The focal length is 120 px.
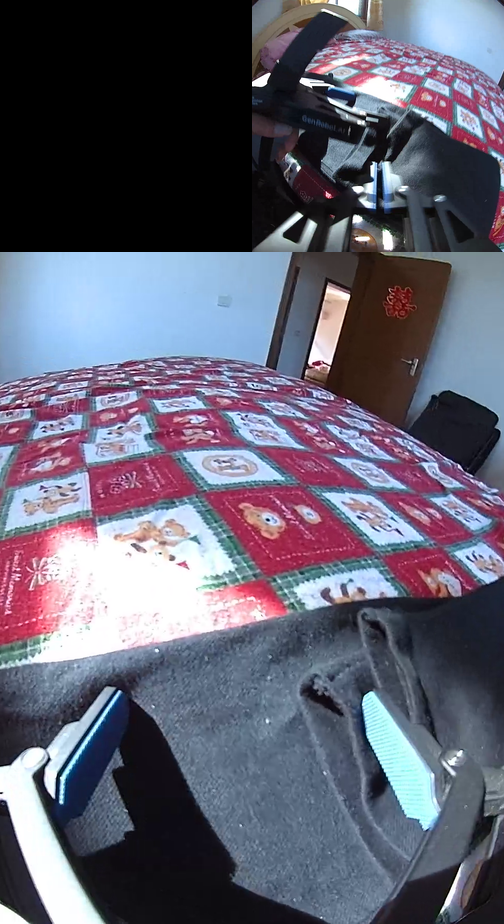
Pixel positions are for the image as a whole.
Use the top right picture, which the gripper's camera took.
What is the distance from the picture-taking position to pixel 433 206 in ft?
0.19

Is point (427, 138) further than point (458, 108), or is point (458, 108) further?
point (458, 108)

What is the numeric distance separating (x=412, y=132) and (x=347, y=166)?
0.09m

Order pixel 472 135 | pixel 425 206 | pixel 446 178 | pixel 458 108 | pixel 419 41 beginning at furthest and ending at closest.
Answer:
pixel 419 41 > pixel 458 108 > pixel 472 135 > pixel 446 178 > pixel 425 206

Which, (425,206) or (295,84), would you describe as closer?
(425,206)

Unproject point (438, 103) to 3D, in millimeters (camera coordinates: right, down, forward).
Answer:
(135, -52, 241)

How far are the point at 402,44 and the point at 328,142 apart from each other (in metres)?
1.14

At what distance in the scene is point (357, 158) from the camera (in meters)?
0.15

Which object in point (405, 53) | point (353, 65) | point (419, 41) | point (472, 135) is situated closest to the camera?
point (472, 135)

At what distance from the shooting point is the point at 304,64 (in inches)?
2.94

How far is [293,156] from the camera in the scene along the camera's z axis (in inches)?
6.38

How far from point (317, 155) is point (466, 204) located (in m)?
0.20

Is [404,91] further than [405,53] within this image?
No

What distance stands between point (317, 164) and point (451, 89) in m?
0.39

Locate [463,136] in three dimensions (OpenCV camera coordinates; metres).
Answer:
(0.156, 0.016, 0.179)

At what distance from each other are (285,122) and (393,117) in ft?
0.46

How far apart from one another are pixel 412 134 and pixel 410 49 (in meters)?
0.88

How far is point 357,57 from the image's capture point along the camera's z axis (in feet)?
1.47

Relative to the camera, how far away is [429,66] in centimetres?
47.1

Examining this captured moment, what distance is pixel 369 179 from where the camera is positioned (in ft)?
0.29

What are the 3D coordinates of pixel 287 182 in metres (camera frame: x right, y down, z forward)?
(-0.151, 0.091, 0.141)

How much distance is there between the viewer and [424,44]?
1748 millimetres

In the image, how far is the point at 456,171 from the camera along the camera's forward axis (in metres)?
0.11
